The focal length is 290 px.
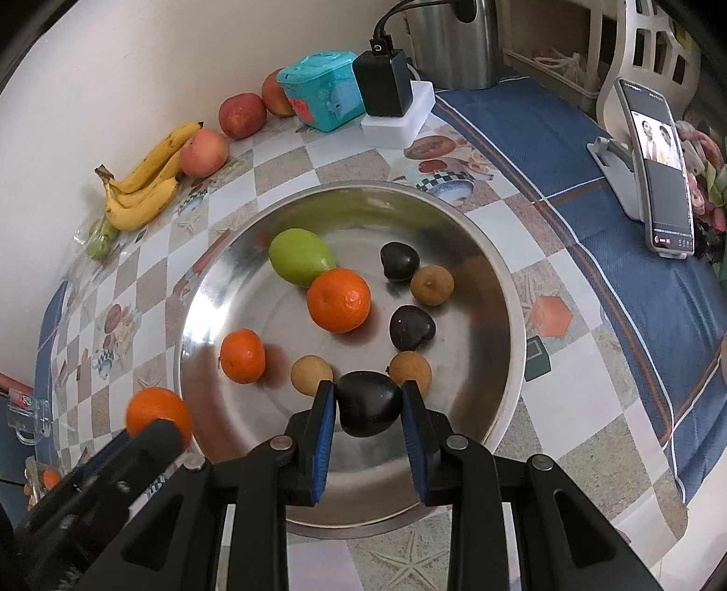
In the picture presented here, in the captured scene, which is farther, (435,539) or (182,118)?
(182,118)

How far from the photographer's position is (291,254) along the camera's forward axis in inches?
7.48

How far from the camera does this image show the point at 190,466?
5.9cm

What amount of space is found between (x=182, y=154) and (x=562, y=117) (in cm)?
49.9

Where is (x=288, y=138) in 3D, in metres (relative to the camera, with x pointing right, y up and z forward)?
(-0.095, 0.204, 0.320)

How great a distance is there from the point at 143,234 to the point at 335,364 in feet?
1.221

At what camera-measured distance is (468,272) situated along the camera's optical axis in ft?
0.558

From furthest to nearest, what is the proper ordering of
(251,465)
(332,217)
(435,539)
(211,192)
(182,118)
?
(182,118) → (211,192) → (332,217) → (435,539) → (251,465)

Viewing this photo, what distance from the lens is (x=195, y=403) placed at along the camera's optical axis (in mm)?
170

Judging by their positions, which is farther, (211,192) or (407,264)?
(211,192)

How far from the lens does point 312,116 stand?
11.18 inches

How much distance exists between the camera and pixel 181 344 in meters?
0.185

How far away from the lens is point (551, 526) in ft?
0.125

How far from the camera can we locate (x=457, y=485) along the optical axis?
63 millimetres

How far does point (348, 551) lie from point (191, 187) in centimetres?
45.8

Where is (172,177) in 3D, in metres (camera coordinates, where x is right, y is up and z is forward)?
(-0.276, 0.177, 0.325)

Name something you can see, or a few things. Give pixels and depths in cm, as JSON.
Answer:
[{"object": "tray", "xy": [496, 293], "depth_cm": 14.9}, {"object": "dark fruit", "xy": [369, 403], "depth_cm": 10.6}]

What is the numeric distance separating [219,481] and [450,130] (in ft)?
1.083
